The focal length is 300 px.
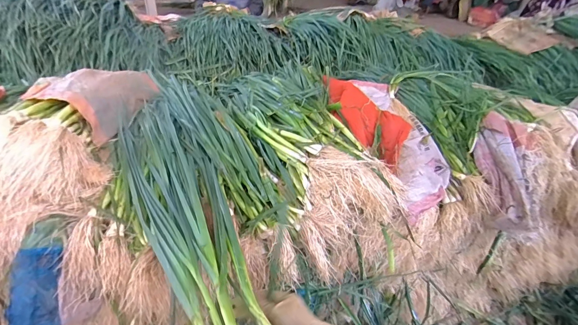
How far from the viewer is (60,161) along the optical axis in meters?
0.619

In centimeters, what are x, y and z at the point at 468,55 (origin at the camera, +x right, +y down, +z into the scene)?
(110.3, -65.7, 186.9)

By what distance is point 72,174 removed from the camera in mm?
635

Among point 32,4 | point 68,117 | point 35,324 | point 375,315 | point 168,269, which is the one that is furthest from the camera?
point 32,4

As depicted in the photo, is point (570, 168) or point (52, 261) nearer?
point (52, 261)

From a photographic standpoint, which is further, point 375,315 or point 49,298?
point 375,315

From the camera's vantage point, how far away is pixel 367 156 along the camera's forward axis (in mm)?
630

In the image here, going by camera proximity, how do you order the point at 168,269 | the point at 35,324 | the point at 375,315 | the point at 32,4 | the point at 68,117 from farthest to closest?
1. the point at 32,4
2. the point at 375,315
3. the point at 68,117
4. the point at 35,324
5. the point at 168,269

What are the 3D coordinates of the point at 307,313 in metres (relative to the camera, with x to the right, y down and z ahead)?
(0.028, 0.225, 0.453)

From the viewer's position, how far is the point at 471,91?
3.073 ft

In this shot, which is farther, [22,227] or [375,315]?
[375,315]

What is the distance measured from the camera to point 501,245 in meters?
0.982

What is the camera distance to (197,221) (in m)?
0.559

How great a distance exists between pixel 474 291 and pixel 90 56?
5.686 ft

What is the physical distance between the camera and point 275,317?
443 mm

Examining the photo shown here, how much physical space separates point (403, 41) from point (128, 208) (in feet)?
5.661

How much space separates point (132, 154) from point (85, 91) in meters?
0.245

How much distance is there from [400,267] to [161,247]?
20.56 inches

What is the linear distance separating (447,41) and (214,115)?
5.790 ft

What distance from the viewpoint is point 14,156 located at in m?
0.579

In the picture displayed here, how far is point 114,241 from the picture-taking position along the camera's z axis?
57.0cm

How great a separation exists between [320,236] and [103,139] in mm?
571

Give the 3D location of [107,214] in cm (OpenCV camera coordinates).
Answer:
(-36.8, 10.6, 61.7)
